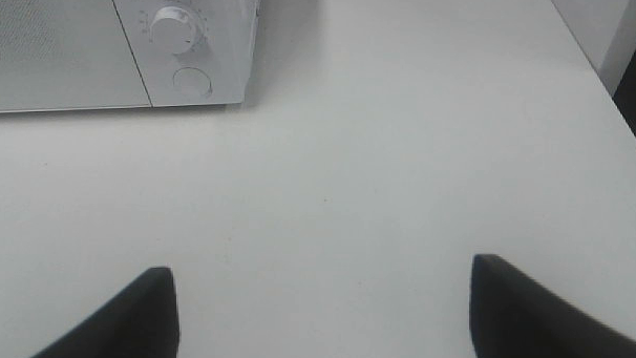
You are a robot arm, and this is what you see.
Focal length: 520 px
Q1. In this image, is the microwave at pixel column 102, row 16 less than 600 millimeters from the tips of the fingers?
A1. Yep.

